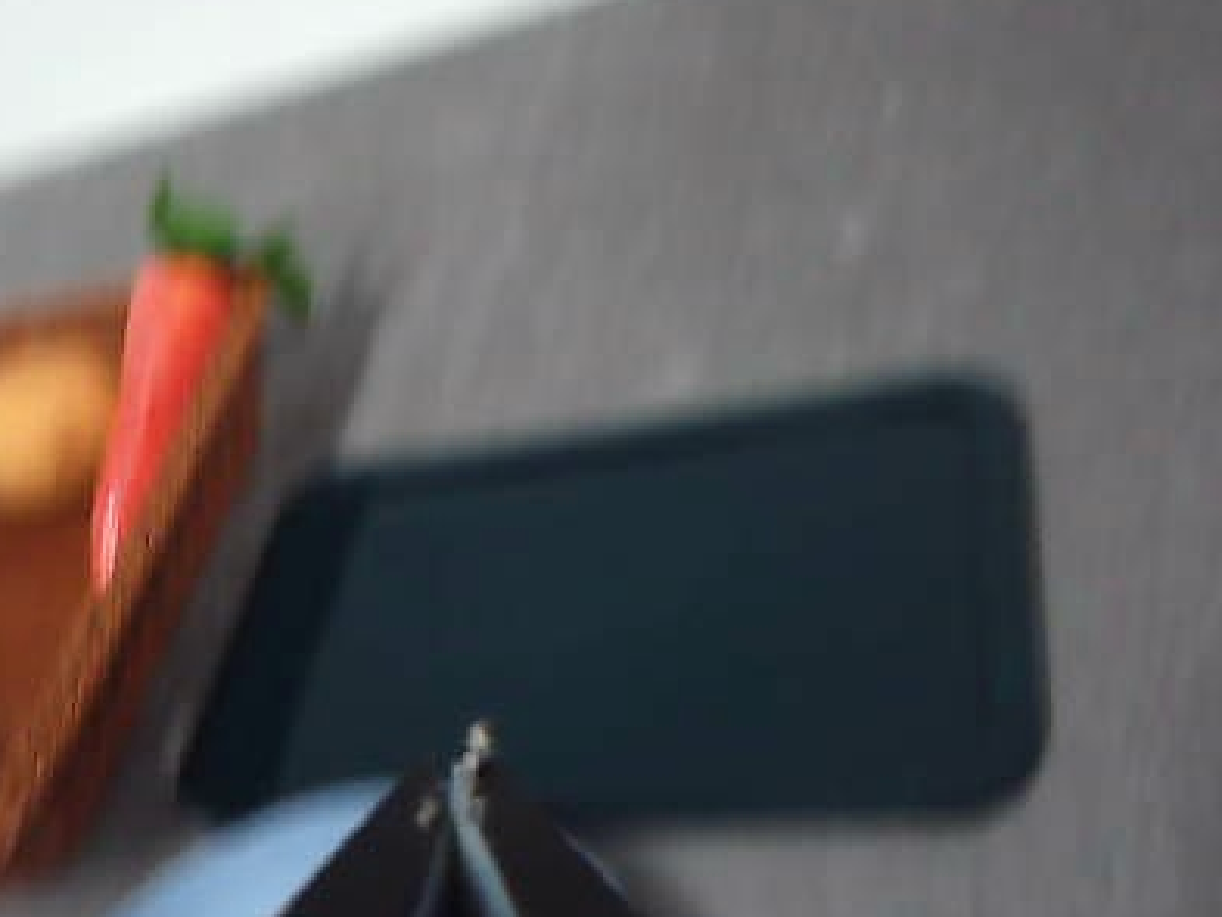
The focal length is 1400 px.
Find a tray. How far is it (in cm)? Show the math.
Pixel: (679, 598)
Opposite edges: (239, 615), (1041, 594)
Apparent size = √((1041 - 239)² + (615 - 594)²) = 802 px
Real size ≈ 26.9 cm
Depth = focal length · real size / apparent size = 1400 · 26.9 / 802 = 47.0 cm
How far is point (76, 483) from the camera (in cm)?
55.6
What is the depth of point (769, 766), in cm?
38.0
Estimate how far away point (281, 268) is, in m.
0.565
